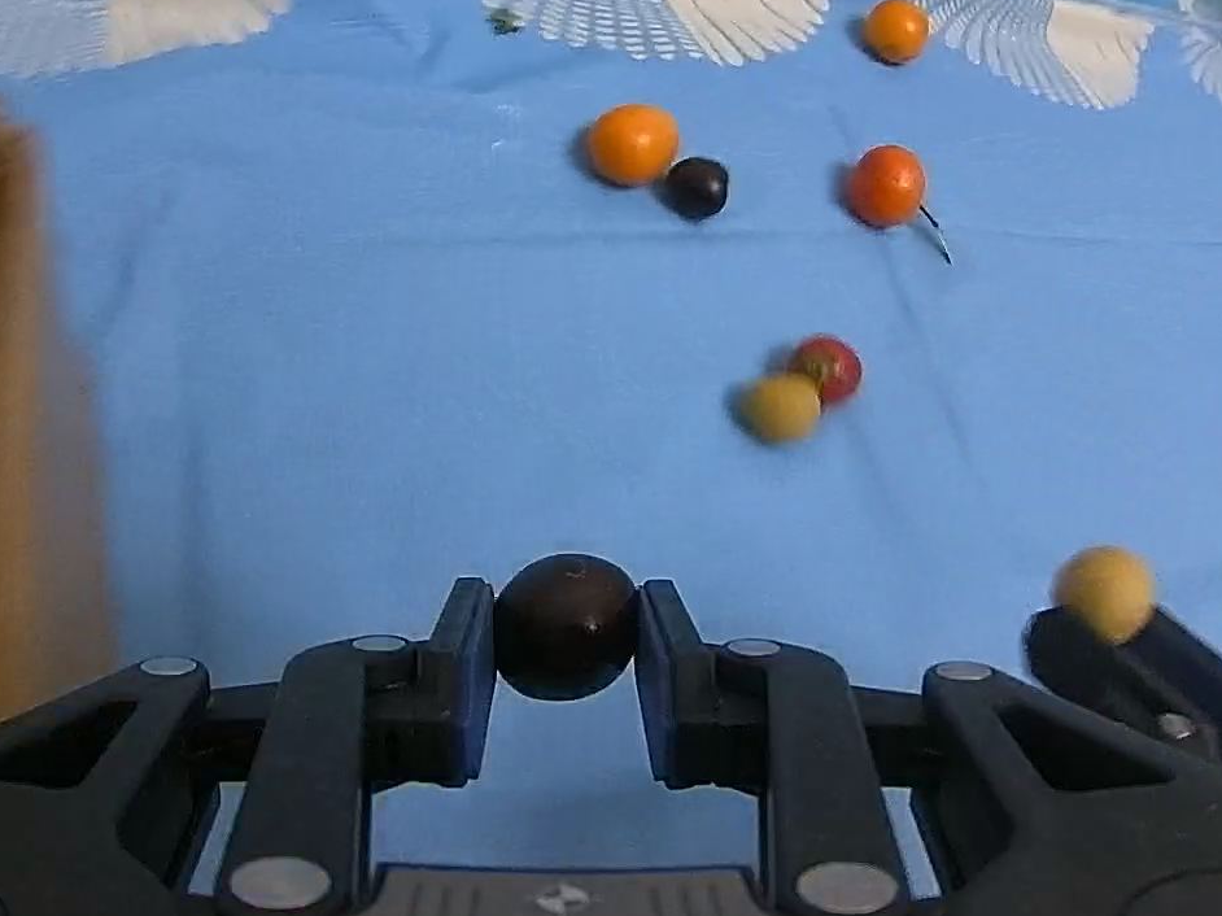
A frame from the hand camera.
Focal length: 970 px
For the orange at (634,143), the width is 0.04 metres.
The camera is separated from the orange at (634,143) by 0.40 metres.
